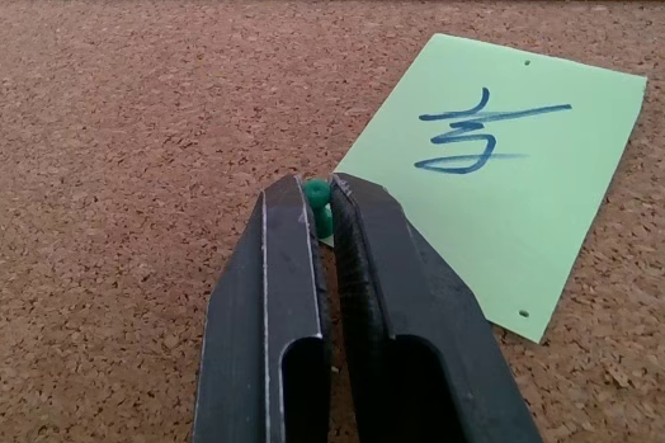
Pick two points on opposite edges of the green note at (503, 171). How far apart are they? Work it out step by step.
Physical span ≈ 5.3 cm
Edge pixels: (374, 114), (596, 212)
Span in the image = √((596 - 374)² + (212 - 114)²) = 243 px
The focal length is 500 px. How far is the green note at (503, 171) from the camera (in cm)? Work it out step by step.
Distance = focal length × physical span / span in the image = 500 × 5.3 / 243 = 10.9 cm
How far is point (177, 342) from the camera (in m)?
0.10
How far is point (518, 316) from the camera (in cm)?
9.0
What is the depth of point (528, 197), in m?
0.10
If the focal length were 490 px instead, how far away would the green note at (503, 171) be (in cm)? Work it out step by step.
Distance = focal length × physical span / span in the image = 490 × 5.3 / 243 = 10.7 cm
